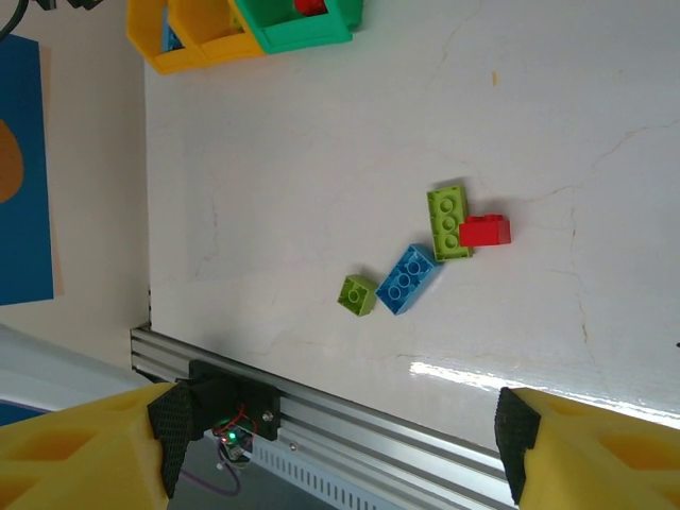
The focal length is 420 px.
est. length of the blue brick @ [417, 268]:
69mm
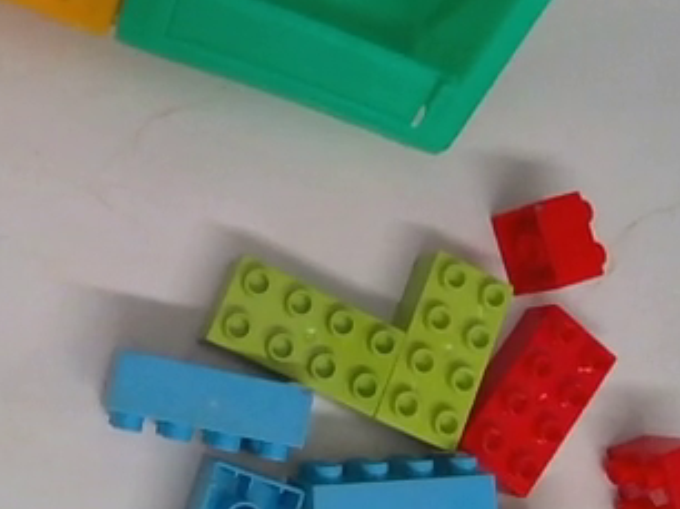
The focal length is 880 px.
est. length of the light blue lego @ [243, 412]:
65mm
